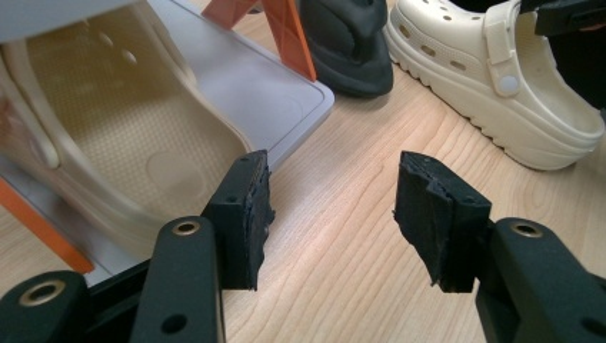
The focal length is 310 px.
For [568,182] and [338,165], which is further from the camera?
[568,182]

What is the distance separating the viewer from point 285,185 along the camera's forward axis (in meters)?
0.241

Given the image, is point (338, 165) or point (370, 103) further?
point (370, 103)

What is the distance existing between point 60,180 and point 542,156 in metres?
0.386

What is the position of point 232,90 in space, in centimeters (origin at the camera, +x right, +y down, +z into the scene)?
(-6.3, -7.2, 27.4)

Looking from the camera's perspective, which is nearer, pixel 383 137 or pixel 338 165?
pixel 338 165

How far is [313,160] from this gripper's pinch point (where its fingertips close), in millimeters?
150

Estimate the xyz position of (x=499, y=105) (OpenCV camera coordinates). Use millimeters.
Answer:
(198, -67, 311)

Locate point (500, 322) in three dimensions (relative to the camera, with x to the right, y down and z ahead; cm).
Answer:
(4.2, 3.2, 6.5)

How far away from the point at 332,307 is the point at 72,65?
0.240 meters

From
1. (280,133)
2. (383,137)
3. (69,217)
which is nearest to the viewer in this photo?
(69,217)

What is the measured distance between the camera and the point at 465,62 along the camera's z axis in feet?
1.058

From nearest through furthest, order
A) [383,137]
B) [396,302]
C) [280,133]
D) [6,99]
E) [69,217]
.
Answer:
[6,99] < [69,217] < [396,302] < [280,133] < [383,137]

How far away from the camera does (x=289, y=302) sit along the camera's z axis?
7.55 inches

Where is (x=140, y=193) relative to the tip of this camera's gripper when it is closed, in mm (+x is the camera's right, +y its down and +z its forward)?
(-97, 10, 54)

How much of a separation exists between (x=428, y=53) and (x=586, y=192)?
217 millimetres

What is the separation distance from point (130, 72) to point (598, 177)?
45.6cm

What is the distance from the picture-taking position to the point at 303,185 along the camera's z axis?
0.245m

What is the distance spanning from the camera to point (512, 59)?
29.0 centimetres

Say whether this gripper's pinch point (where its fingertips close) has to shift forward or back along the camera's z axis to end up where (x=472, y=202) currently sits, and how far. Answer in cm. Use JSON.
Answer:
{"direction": "back", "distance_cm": 3.7}

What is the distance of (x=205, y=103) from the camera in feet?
0.597

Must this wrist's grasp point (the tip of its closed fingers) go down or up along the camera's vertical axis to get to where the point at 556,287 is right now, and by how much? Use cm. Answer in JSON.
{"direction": "down", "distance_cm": 1.8}

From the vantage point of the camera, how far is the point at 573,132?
11.06 inches

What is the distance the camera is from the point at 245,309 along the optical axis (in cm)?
18.4

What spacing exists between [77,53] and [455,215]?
10.16 inches

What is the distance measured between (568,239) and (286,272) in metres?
0.255

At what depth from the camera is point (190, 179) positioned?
0.178 meters
